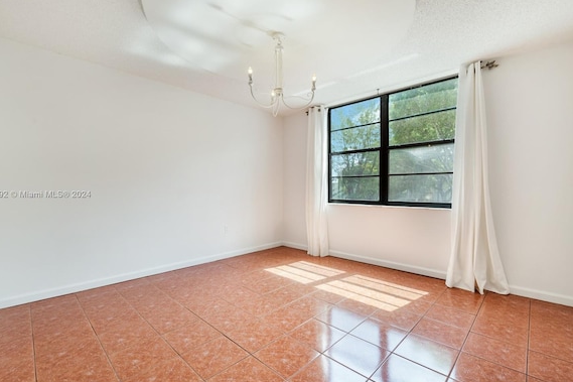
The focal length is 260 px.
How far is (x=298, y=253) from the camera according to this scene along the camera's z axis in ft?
15.3

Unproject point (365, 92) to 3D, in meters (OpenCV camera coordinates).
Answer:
(1.17, -1.47, 3.95)

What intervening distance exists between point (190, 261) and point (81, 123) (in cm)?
225

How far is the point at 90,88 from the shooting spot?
304 centimetres

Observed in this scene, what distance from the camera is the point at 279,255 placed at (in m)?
4.54

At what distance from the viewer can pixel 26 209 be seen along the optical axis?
2.66 metres

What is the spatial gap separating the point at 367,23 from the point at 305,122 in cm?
285

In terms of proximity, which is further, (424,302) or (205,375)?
(424,302)

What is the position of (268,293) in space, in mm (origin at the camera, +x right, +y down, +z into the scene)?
(-206, 1151, 2910)

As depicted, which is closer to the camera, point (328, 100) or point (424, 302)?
point (424, 302)

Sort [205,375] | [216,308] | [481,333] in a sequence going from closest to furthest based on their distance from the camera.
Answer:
1. [205,375]
2. [481,333]
3. [216,308]

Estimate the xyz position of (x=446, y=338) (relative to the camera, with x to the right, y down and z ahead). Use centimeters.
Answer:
(125, 115, 204)

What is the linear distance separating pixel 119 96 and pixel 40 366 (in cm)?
284

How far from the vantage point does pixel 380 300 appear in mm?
2725

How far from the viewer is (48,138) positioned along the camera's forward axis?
2.78m

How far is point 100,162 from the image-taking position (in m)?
3.12

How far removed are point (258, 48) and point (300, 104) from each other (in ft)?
7.17

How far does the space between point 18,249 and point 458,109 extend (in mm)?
4978

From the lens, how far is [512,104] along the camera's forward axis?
2.88 meters

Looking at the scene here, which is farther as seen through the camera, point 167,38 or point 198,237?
point 198,237

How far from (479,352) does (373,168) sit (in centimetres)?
264

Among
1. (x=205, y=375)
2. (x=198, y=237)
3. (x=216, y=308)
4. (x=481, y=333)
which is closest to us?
(x=205, y=375)

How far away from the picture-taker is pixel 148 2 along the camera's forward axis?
5.92 feet
